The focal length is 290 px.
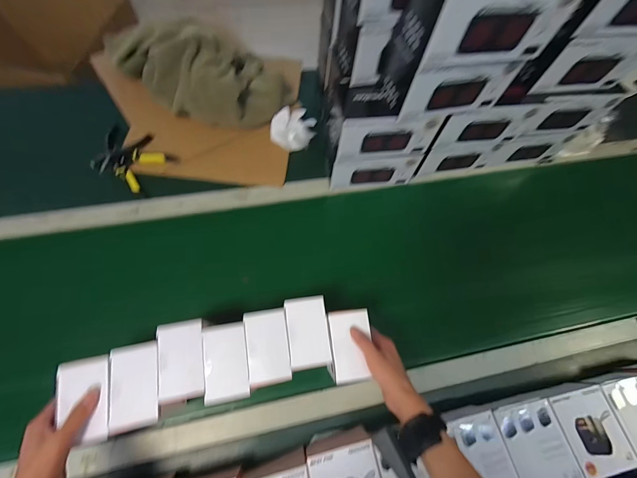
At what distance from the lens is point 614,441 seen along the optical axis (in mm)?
436

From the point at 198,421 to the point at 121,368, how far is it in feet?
0.520

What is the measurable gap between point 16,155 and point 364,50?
37.16 inches

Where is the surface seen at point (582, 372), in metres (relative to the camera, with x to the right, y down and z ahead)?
(0.491, 0.249, 0.530)

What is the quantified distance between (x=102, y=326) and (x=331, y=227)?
751 millimetres

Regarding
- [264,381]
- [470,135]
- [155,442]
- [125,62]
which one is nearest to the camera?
[264,381]

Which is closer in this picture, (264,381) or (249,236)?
(264,381)

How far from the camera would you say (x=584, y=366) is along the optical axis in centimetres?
53.3

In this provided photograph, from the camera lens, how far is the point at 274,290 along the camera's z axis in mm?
582

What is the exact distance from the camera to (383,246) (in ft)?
2.060

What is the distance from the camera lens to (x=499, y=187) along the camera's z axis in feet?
3.259

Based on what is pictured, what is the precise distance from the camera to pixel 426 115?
1.651 feet

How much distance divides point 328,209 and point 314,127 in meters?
0.225

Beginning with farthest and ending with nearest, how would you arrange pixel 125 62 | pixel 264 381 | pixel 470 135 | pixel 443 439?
1. pixel 125 62
2. pixel 470 135
3. pixel 264 381
4. pixel 443 439

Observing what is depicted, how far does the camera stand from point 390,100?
0.501 metres

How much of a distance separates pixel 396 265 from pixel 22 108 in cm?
107.3

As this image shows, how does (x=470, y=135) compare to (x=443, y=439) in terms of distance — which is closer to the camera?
(x=443, y=439)

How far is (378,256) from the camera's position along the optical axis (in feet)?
2.051

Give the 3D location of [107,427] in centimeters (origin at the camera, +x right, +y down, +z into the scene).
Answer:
(-27.5, 24.7, 37.2)

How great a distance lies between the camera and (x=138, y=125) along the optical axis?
0.673m

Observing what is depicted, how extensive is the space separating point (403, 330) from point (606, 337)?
37.7 cm

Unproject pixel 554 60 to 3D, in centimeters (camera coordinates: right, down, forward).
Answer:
(41.1, -31.2, 49.8)
